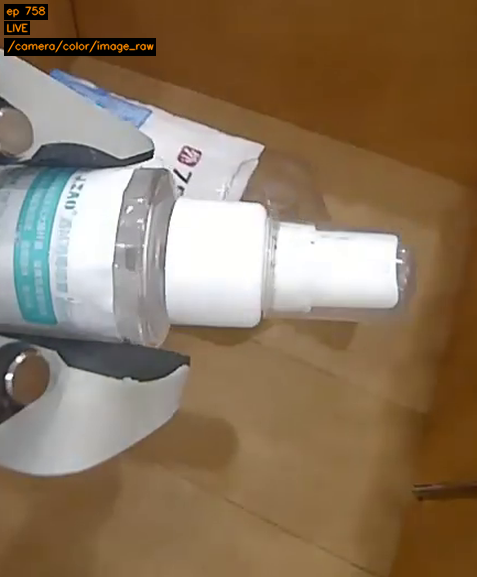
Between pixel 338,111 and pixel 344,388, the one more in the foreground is pixel 344,388.
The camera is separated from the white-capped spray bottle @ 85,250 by 9.2 cm.
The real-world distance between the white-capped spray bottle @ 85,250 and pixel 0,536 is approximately 14.4 cm.
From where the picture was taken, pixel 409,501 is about 20.8 cm away.
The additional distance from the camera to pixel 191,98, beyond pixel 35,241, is 18.1 cm.
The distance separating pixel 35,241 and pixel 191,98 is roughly 20.4 cm.
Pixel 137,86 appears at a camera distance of 27.3 cm.
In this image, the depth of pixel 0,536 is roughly 18.1 cm.
